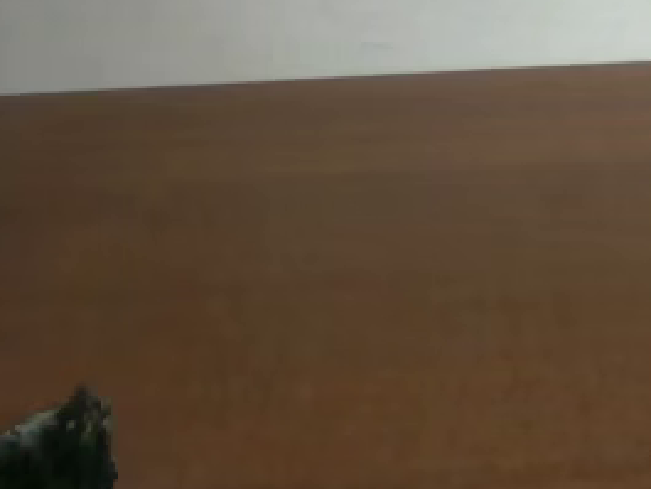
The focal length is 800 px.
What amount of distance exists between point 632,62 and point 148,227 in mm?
376

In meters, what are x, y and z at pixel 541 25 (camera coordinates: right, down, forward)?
(0.164, -0.167, 0.583)

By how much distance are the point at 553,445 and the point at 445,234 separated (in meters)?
0.153

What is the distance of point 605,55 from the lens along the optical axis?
0.588 m

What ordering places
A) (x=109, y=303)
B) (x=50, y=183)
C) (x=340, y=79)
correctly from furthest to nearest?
(x=340, y=79)
(x=50, y=183)
(x=109, y=303)

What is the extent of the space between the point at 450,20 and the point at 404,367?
32.9 cm

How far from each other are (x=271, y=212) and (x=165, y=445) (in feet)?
0.554

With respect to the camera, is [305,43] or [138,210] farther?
[305,43]

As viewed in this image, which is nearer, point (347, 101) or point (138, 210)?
point (138, 210)

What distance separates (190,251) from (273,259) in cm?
4.8

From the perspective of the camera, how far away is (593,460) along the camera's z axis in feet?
0.974

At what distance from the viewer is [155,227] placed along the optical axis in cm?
48.2

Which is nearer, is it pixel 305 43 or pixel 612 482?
pixel 612 482

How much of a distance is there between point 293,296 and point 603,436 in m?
0.169

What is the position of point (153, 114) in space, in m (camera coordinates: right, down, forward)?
(-0.122, -0.096, 0.612)

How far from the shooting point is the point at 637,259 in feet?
1.277

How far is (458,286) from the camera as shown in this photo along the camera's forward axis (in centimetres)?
39.4

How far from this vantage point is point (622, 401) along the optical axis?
0.316m

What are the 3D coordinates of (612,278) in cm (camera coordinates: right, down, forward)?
(14.2, 1.8, 38.0)

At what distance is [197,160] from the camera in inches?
21.29

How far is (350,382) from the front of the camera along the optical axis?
1.160ft

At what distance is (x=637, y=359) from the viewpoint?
0.333 meters

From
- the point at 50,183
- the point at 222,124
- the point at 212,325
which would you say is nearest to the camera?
the point at 212,325
